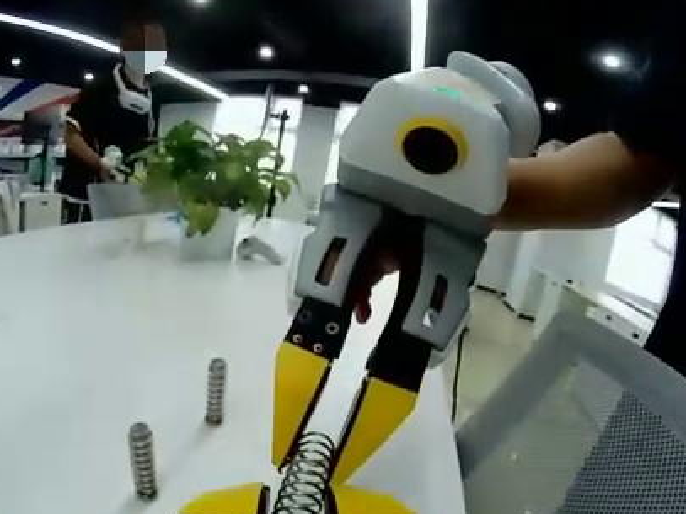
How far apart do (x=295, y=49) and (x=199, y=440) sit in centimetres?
471.3

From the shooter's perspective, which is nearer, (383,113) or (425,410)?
(383,113)

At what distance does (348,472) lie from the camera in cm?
11.3

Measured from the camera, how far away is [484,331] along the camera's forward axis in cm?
374.2

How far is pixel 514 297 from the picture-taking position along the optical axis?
483.4cm

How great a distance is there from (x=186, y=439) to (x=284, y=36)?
4543 millimetres

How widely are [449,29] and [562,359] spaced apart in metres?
3.729

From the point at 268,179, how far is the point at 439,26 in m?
3.233

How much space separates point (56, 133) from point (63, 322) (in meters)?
3.697

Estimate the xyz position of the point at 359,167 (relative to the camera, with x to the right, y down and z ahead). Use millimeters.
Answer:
(8, -40, 155)

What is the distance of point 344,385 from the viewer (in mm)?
362

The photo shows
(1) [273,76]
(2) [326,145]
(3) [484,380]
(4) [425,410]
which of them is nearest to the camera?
(4) [425,410]

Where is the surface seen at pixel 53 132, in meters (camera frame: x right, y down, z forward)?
(-2.851, -1.454, 2.587)

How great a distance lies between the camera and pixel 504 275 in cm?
526.9

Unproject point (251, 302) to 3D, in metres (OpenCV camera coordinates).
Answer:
(-0.148, 0.073, 0.564)

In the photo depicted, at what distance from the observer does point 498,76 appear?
136mm

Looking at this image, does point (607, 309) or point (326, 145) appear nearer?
point (607, 309)

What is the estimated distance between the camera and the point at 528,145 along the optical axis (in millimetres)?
147

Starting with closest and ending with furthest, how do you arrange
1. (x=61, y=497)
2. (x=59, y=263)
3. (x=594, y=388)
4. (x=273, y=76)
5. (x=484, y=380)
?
(x=61, y=497) < (x=594, y=388) < (x=59, y=263) < (x=484, y=380) < (x=273, y=76)

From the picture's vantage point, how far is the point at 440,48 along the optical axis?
3304 mm

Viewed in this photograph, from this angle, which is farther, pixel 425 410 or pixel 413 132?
pixel 425 410

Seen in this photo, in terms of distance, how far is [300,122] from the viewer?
16.460ft

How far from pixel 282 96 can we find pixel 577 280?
4.912 m
